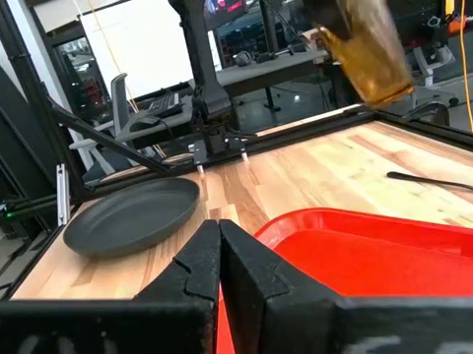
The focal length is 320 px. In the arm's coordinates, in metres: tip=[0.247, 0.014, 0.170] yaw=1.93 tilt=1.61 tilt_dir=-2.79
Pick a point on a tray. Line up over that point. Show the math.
Tray: pixel (381, 247)
Going straight down, the gripper lands: below the image
Gap right in the image ≈ 0.155 m
Gap up in the image ≈ 0.208 m
Image right, in the arm's axes = (cos(yaw), sin(yaw)) = (cos(1.93), sin(1.93)) = (-0.352, 0.936)
Image up, in the arm's axes = (-sin(yaw), cos(yaw)) = (-0.936, -0.352)
Move = gap right · image right + gap up · image up = 0.155 · (-0.352, 0.936) + 0.208 · (-0.936, -0.352) = (-0.249, 0.072) m
Target = tip + move = (0.247, 0.014) + (-0.249, 0.072) = (-0.002, 0.086) m
Length of the move = √((-0.249)² + 0.072²) = 0.259 m
Already lined up (within 0.02 m)? 0.259 ≥ 0.02, so no
